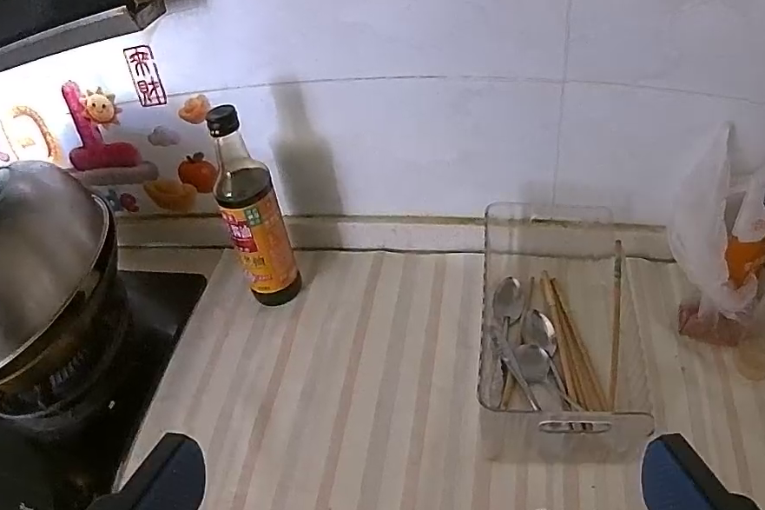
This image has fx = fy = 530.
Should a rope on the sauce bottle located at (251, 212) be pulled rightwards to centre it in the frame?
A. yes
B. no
A
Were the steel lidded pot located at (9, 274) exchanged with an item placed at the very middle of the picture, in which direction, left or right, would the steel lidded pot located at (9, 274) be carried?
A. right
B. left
A
